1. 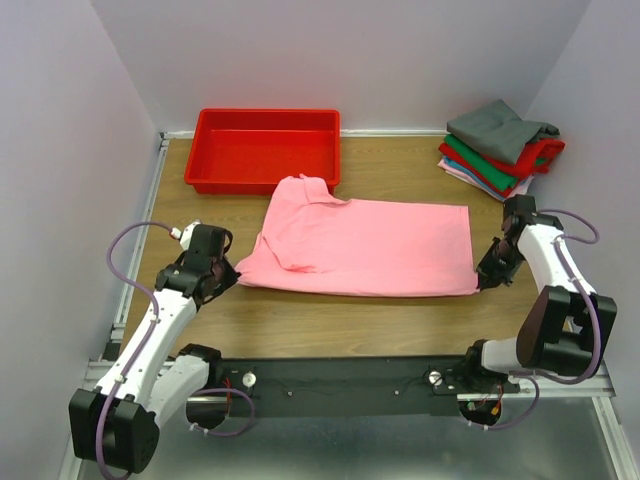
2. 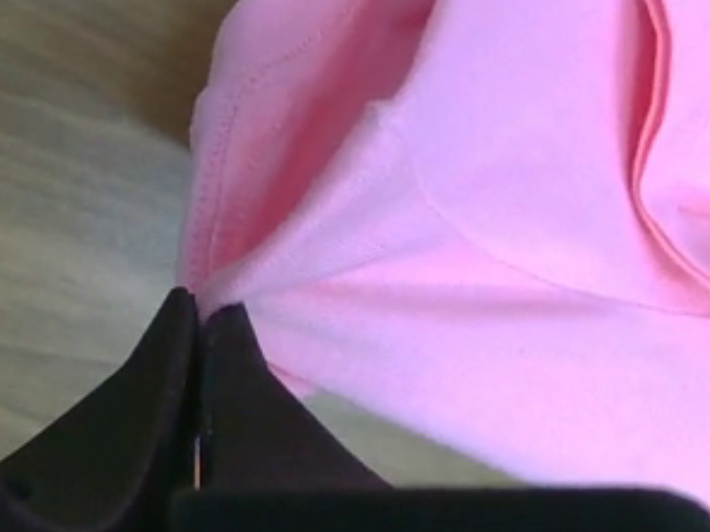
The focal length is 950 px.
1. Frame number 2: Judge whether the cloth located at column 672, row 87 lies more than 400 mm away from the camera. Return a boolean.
False
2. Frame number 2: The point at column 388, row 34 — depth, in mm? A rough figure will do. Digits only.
214
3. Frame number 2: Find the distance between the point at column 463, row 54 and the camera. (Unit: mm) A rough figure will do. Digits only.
216
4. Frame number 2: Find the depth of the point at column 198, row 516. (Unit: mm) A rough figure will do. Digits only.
33
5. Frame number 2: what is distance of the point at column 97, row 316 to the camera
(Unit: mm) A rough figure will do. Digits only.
233
